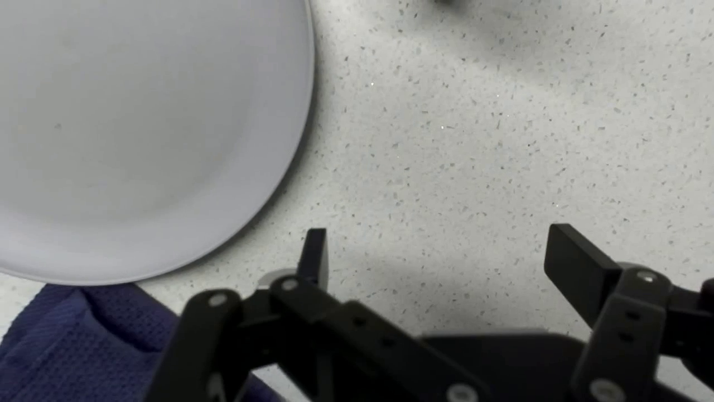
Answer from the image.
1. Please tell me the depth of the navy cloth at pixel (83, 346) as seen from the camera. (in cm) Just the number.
25.2
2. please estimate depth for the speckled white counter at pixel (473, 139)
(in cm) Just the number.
25.0
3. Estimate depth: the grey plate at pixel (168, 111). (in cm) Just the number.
23.3
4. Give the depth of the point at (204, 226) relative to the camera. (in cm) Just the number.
24.4
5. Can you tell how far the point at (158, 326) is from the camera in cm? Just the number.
26.0
